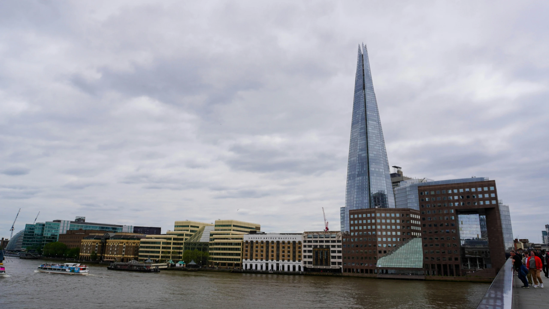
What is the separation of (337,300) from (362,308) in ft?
35.6

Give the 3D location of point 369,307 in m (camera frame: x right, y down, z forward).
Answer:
(16.94, 27.09, 65.25)

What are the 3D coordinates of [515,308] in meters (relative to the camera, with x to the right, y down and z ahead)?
(10.64, 6.79, 16.23)

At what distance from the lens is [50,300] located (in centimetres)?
6600

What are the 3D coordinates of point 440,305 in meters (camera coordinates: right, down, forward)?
(30.38, 27.66, 67.19)

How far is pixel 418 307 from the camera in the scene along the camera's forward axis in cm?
6500

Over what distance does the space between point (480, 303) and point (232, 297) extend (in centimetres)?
7118

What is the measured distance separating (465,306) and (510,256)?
42.8 metres

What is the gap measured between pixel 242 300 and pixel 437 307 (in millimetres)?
36107

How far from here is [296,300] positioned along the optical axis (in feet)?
240

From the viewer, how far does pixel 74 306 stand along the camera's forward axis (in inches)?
2386

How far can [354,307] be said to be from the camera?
65.1m

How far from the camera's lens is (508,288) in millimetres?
13984

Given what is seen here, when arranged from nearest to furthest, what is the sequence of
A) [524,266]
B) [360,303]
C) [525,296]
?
[525,296] < [524,266] < [360,303]

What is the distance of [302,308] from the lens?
6278 centimetres

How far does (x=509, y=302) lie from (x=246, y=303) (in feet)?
204

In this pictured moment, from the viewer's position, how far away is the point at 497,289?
14.6m

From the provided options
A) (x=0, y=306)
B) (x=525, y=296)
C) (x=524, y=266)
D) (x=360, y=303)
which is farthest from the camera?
(x=360, y=303)

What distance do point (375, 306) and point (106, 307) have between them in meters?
46.3

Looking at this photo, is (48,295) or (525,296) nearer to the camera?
(525,296)

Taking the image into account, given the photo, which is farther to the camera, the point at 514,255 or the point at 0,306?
the point at 0,306

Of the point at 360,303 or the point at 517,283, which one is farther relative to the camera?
the point at 360,303

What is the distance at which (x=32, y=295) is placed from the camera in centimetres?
7119
